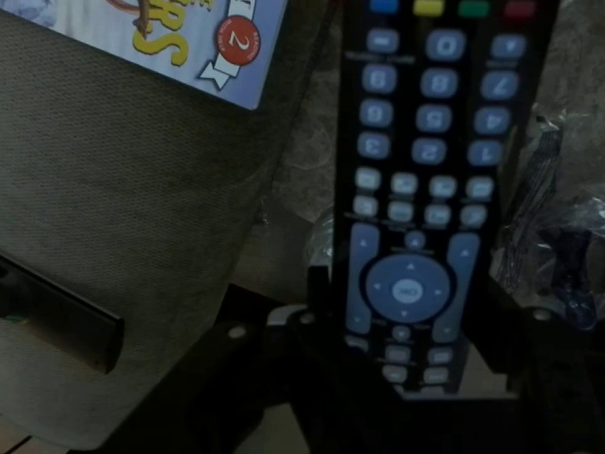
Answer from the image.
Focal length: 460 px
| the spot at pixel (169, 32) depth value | 25.7 cm |
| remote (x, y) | (430, 119) |
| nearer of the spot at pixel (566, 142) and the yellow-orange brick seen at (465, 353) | not in the image |
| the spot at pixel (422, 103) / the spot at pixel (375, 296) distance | 5.8 cm |
